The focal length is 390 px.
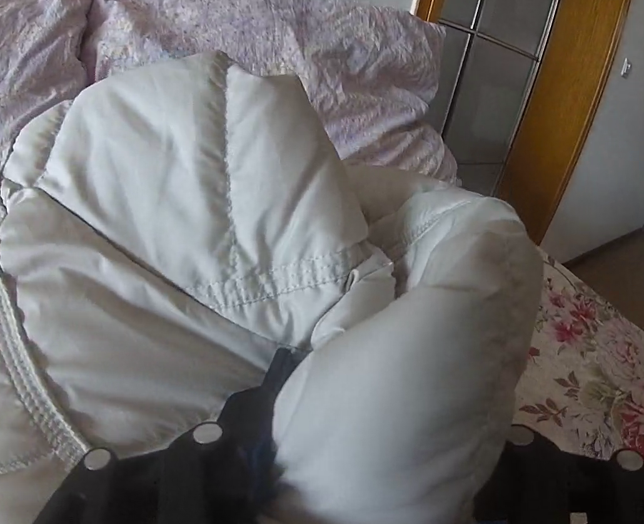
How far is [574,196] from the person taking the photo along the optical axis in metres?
1.454

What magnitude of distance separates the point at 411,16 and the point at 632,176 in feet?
7.341

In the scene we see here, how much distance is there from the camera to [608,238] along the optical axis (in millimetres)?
2172

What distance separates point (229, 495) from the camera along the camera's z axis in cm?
6.5

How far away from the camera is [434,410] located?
60mm

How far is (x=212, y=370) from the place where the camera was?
123mm

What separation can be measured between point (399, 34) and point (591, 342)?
540mm

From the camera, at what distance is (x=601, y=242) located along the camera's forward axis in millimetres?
2132

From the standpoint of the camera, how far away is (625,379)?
33.3 centimetres

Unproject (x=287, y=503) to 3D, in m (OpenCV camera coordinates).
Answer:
(-0.008, 0.048, 0.065)

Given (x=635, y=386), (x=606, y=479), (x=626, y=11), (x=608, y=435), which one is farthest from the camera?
(x=626, y=11)

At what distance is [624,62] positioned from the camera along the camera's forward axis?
1081 mm

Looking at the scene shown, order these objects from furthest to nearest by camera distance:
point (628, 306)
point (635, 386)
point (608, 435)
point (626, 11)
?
point (628, 306) > point (626, 11) > point (635, 386) > point (608, 435)

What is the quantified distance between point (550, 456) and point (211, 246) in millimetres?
111

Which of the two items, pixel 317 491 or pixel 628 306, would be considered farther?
pixel 628 306

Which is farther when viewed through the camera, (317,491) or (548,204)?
(548,204)

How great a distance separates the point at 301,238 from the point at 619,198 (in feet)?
8.567

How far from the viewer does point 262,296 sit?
120 millimetres

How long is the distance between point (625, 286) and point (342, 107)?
106.47 inches

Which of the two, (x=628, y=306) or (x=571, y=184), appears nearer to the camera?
(x=571, y=184)

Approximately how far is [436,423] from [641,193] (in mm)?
3198

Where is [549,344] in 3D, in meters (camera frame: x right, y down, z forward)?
(0.253, 0.093, 0.369)

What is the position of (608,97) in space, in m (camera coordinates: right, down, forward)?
(1.158, -0.700, 1.160)
